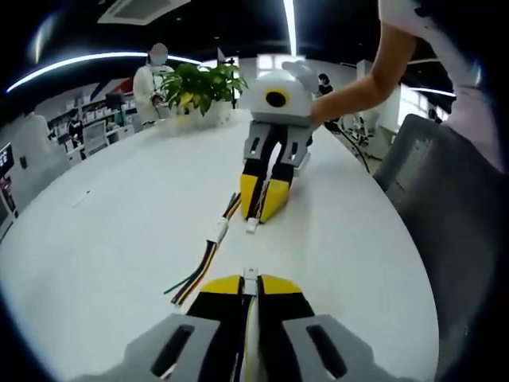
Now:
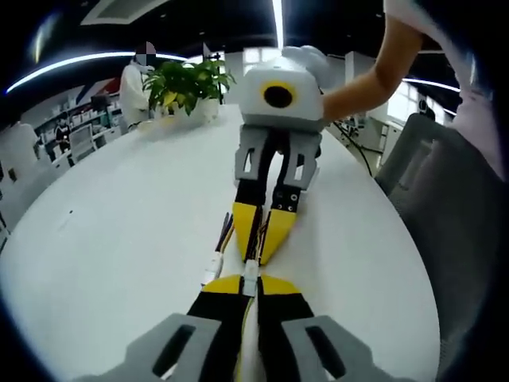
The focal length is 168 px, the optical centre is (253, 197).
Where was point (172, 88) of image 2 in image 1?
[188, 89]
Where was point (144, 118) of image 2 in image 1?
[157, 117]
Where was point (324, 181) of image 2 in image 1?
[322, 174]
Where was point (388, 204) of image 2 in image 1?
[385, 198]
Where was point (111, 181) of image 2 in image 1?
[129, 169]
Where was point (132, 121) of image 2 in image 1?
[146, 120]
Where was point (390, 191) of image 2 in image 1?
[387, 187]
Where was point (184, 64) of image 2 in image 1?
[199, 68]
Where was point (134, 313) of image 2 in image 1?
[141, 267]
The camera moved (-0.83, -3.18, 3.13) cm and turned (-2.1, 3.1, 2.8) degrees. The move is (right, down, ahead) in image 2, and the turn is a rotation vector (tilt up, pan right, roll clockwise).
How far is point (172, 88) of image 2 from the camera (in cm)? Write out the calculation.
Same point in image 1: (188, 89)
Lens distortion: too large to triangulate
Estimated depth ≈ 46.7 cm
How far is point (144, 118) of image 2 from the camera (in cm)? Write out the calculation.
Same point in image 1: (157, 117)
Lens distortion: too large to triangulate
Estimated depth ≈ 106.3 cm
